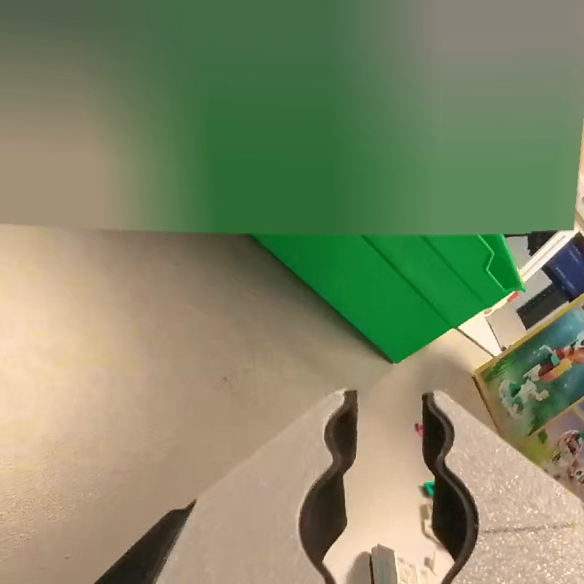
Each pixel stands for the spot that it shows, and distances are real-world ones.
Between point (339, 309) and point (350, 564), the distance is 0.193m.
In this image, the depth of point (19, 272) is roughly 0.231m.
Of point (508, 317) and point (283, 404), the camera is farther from point (508, 317).
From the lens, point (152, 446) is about 0.209m away.
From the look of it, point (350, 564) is 0.230m from the camera.
